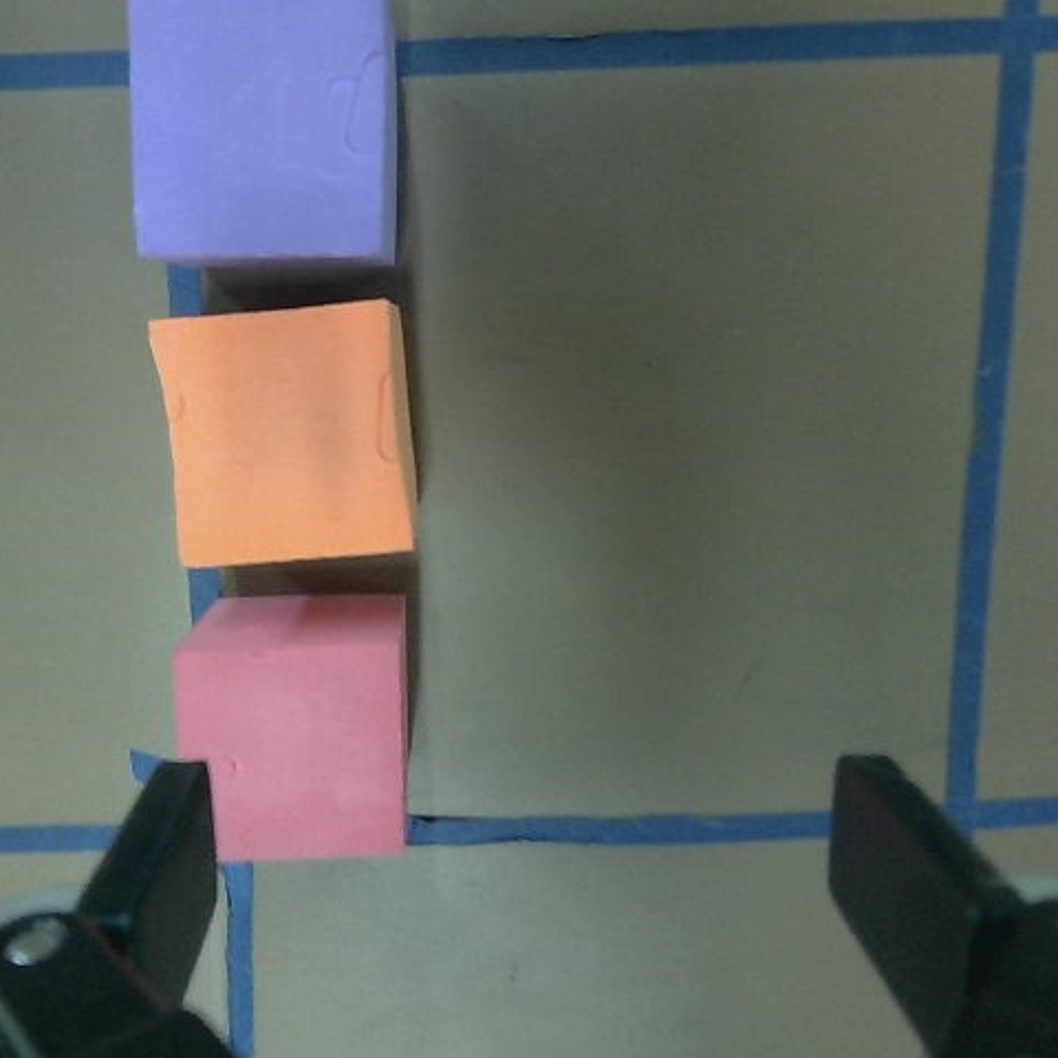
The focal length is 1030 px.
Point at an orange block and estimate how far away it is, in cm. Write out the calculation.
Pixel: (285, 402)
Endpoints: (274, 311), (295, 557)
Apparent size = √((295 - 274)² + (557 - 311)²) = 247 px
True size ≈ 6.1 cm
Distance = focal length · true size / apparent size = 1030 · 6.1 / 247 = 25.4 cm
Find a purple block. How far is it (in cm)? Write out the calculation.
Pixel: (261, 98)
Endpoints: (133, 132), (395, 132)
Apparent size = 395 - 133 = 262 px
True size ≈ 6.0 cm
Distance = focal length · true size / apparent size = 1030 · 6.0 / 262 = 23.6 cm
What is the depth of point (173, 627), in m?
0.322
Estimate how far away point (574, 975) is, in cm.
34.7
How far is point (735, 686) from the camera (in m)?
0.327
